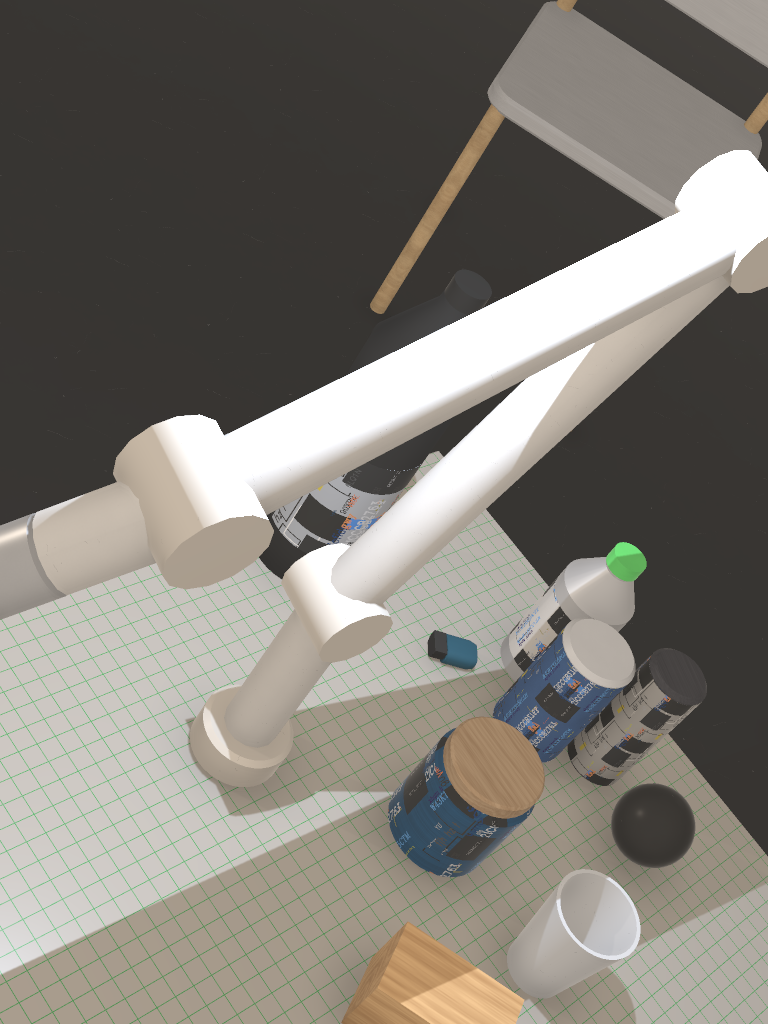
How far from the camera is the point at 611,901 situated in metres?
1.10

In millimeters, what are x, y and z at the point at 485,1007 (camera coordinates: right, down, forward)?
(68, 330, 1025)

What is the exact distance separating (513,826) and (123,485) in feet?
1.70

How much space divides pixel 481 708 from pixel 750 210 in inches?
22.23

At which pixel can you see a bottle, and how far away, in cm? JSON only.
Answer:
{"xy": [576, 599], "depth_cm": 124.5}

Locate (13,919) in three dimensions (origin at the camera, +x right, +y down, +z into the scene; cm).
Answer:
(-23.5, 25.9, 97.8)

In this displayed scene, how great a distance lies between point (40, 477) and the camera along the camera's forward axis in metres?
2.04

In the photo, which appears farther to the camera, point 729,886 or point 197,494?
point 729,886

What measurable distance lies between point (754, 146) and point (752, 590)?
746mm

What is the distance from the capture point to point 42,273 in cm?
229.6

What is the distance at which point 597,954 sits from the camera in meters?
1.05

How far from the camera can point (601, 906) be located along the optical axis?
3.647 feet

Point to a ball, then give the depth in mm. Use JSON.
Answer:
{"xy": [653, 825], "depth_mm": 1200}

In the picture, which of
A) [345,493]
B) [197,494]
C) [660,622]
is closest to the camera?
[197,494]

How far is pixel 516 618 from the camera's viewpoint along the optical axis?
1.36 m

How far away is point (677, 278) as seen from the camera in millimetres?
811

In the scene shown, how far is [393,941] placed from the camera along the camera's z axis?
41.09 inches

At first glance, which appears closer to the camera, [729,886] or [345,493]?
[345,493]

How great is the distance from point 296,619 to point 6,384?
121.7cm
